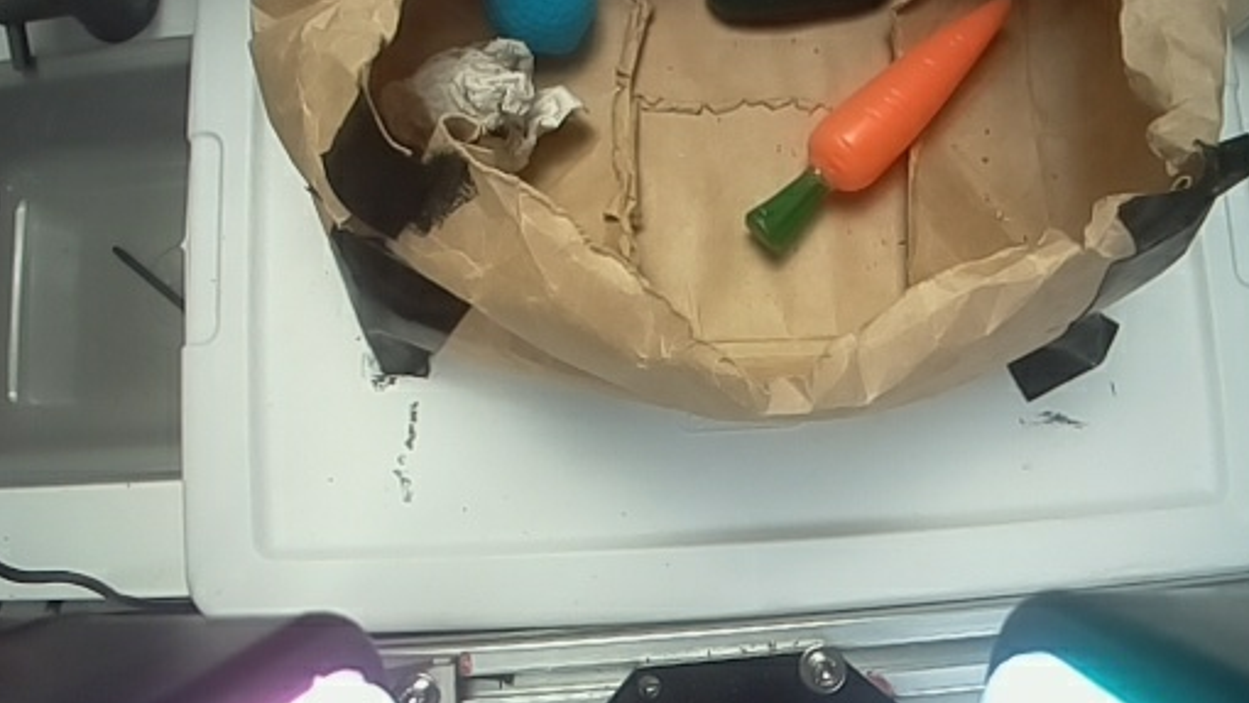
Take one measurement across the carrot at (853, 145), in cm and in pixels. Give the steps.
True size ~ 12.1 cm
Endpoints: (751, 231), (1003, 21)
Apparent size = sqrt((1003 - 751)**2 + (231 - 21)**2) = 328 px
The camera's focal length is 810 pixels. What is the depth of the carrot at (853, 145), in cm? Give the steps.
Depth = focal length * true size / apparent size = 810 * 12.1 / 328 = 29.9 cm
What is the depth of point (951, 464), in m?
0.30
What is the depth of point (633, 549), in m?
0.30
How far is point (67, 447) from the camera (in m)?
0.34
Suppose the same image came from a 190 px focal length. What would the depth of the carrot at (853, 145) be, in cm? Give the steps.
Depth = focal length * true size / apparent size = 190 * 12.1 / 328 = 7.0 cm
